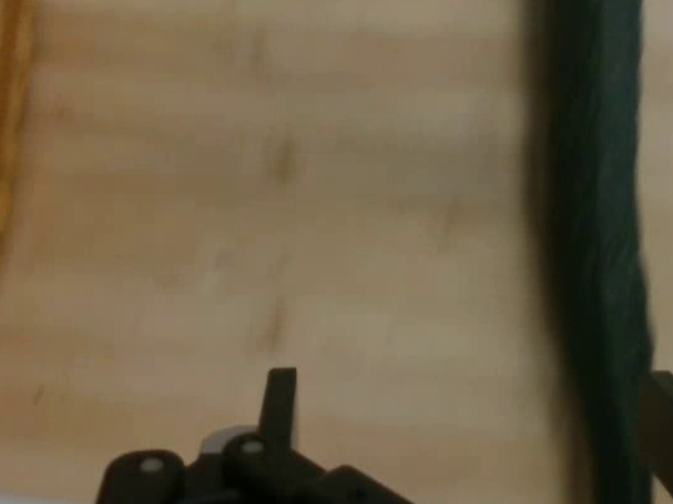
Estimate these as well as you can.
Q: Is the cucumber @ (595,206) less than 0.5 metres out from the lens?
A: yes
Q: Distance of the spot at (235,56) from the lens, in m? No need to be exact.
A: The spot at (235,56) sits about 0.34 metres away.
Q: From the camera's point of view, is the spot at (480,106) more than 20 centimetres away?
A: yes
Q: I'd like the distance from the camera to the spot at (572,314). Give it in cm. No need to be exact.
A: The camera is 32 centimetres from the spot at (572,314).
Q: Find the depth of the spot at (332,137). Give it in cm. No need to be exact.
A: 34 centimetres or so.
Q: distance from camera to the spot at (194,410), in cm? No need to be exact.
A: 33 centimetres.
